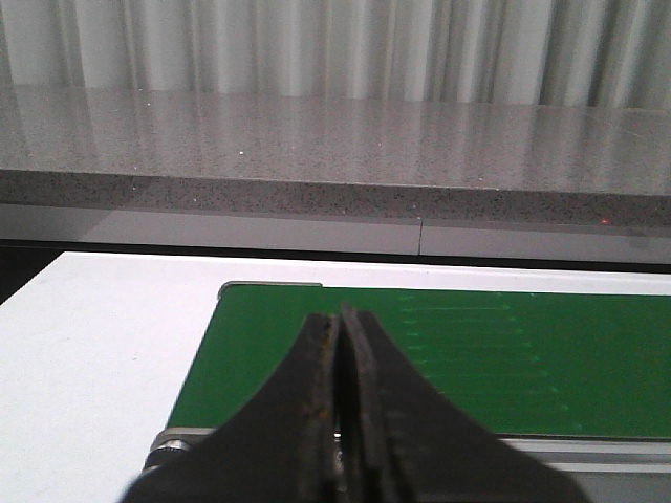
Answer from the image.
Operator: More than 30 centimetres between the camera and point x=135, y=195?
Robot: Yes
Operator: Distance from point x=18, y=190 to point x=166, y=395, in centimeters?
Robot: 34.7 centimetres
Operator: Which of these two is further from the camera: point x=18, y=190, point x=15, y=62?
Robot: Point x=15, y=62
